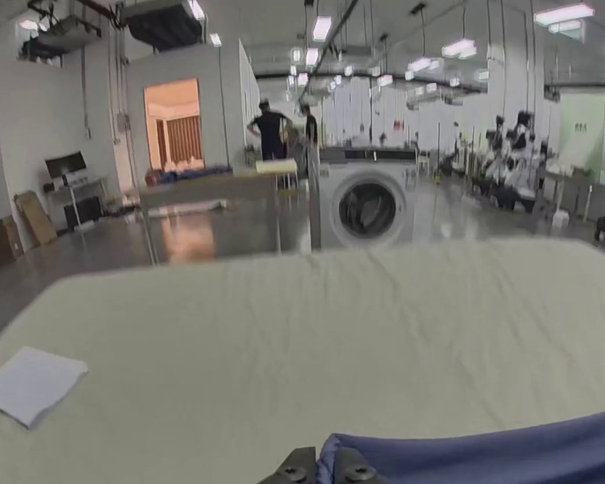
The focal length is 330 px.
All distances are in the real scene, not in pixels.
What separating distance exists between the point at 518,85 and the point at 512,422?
25.407 ft

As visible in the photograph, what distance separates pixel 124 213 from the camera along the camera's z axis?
17.862 ft

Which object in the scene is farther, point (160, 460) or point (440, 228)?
point (440, 228)

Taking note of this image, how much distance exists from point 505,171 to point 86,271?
5756 mm

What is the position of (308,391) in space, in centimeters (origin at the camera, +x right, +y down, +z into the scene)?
(0.6, 20.1, 40.5)

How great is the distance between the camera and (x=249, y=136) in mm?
6628

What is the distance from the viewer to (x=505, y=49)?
212.03 inches

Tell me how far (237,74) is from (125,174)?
9.519 ft

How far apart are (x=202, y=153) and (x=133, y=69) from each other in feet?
7.87

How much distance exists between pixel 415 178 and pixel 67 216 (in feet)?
17.84

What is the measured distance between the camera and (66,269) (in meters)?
2.90

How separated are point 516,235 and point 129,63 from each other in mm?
7304

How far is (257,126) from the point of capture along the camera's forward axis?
18.847 feet

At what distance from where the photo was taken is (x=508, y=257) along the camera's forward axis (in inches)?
33.80

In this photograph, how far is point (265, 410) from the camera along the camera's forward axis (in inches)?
14.76

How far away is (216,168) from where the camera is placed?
1.73 metres

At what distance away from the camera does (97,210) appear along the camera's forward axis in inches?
202.16

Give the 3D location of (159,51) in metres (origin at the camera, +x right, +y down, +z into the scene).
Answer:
(-2.871, -3.979, 5.615)

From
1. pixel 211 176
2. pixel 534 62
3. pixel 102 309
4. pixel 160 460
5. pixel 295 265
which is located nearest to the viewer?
pixel 160 460

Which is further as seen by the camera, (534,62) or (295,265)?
(534,62)

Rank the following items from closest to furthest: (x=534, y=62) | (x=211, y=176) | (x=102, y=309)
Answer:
(x=102, y=309)
(x=211, y=176)
(x=534, y=62)

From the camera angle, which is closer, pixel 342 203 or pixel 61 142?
pixel 342 203

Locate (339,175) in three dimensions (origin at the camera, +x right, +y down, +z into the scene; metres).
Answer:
(0.207, -0.387, 1.847)
